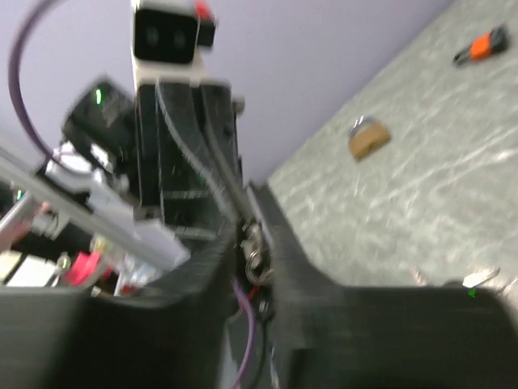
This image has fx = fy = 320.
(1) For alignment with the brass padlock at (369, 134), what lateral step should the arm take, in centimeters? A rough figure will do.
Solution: 18 cm to the right
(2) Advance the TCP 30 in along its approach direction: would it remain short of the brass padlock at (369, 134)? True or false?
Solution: false
